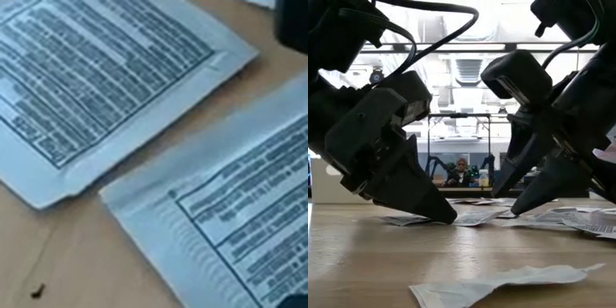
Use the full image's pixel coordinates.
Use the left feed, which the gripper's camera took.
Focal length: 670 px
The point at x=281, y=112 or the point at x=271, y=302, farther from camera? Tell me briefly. The point at x=281, y=112, I'd say.
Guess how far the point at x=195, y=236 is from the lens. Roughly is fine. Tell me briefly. 12 centimeters, roughly.
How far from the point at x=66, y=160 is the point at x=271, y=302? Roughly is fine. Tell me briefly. I get 4 centimeters.
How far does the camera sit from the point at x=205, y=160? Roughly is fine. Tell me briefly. Approximately 12 centimeters.
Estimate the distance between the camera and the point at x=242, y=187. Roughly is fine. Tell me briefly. 12 centimeters from the camera.
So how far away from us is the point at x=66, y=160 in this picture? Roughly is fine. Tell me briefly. It's roughly 12 centimeters from the lens.
